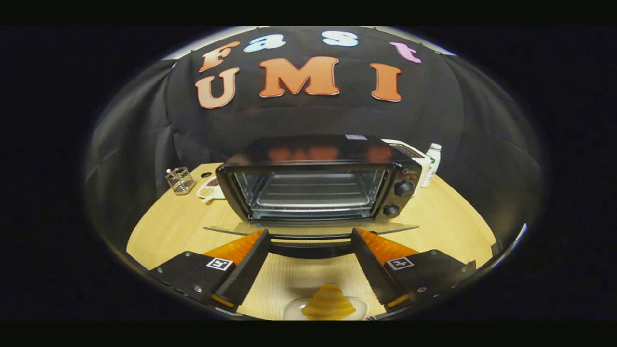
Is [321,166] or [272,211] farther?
[272,211]

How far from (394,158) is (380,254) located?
0.18 meters

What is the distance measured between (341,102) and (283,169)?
1.880 ft

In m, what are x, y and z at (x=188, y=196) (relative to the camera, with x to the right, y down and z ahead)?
(-0.445, 0.055, 0.400)

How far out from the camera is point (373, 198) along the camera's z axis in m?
0.25

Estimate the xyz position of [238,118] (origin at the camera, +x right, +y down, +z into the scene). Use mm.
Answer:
(-360, -411, 708)

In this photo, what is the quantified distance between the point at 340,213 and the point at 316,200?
62 millimetres

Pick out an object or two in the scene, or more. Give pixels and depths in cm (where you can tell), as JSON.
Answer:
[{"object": "pale wooden tabletop", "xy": [448, 219]}, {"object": "food", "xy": [328, 303]}, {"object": "toaster oven", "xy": [313, 185], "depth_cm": 35.8}, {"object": "plate", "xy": [293, 311]}]

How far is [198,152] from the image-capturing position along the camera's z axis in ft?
2.77

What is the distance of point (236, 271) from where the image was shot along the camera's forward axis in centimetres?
6.9

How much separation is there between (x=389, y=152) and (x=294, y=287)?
31.4 cm

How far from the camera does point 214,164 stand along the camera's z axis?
682mm

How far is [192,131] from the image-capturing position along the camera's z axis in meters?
0.72

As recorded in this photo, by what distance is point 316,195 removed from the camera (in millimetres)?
318

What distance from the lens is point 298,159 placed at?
218mm

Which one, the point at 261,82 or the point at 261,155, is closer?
the point at 261,155

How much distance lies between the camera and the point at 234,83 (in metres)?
0.55
